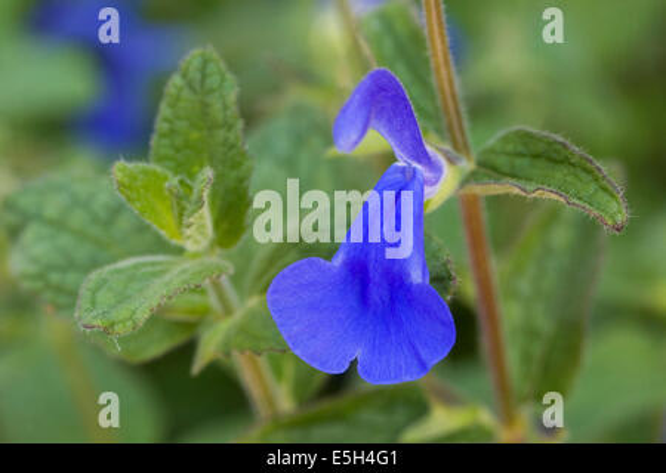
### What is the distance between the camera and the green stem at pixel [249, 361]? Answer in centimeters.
14.7 cm

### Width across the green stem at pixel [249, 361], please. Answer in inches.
0.1 in

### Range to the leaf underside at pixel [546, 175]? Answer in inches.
5.2 in

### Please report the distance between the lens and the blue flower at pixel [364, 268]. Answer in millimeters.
122 mm

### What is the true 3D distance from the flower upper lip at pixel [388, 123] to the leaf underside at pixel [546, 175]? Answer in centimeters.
1.7 cm

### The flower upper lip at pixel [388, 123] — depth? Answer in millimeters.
124 mm

